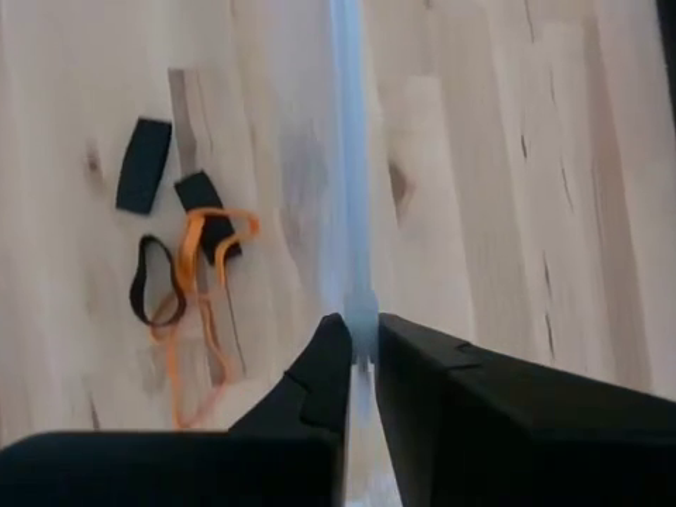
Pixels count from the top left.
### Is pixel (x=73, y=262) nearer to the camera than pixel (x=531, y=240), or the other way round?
pixel (x=73, y=262)

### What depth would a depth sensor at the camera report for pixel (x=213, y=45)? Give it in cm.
27.9

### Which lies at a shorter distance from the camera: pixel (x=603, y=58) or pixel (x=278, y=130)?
pixel (x=278, y=130)

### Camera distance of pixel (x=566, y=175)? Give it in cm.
33.2

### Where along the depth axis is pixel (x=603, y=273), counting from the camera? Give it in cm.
33.6

